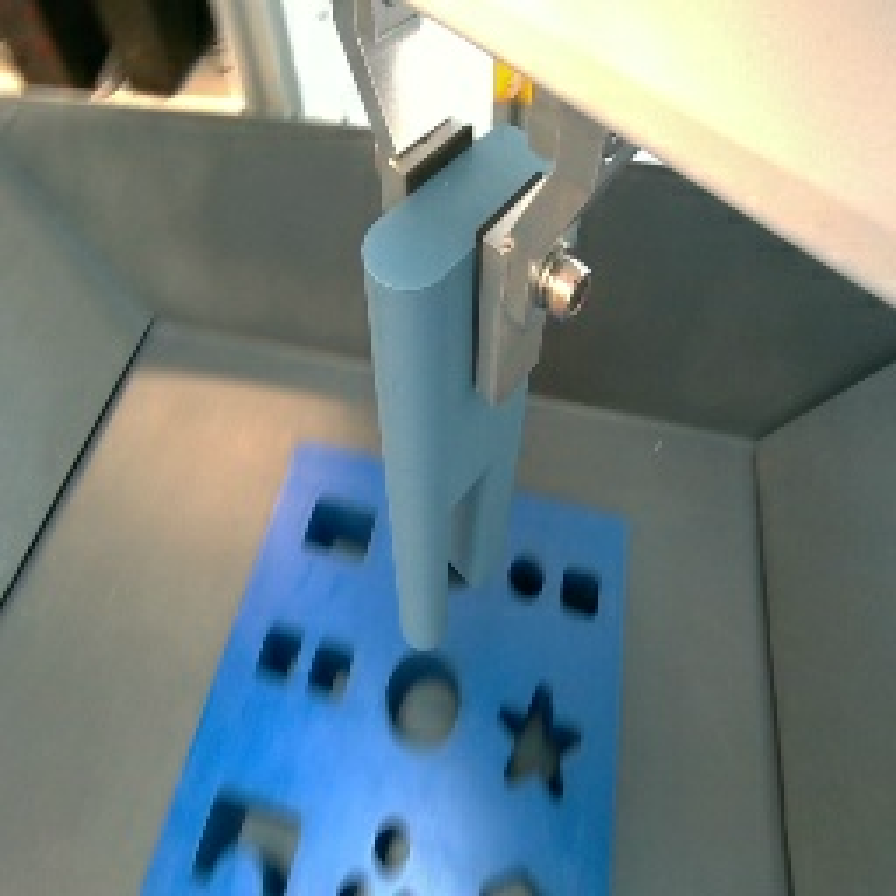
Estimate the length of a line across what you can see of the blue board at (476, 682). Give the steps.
Actual size ≈ 23.2 cm
Edge pixels: (217, 671), (616, 689)
Apparent size = sqrt((616 - 217)^2 + (689 - 671)^2) = 399 px
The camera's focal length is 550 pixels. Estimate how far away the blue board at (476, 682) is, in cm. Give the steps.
Depth = focal length * actual size / apparent size = 550 * 23.2 / 399 = 32.0 cm
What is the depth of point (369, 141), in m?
0.38
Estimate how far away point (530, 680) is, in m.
0.31
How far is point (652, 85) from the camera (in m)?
0.07
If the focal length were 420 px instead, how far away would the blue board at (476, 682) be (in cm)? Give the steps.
Depth = focal length * actual size / apparent size = 420 * 23.2 / 399 = 24.4 cm
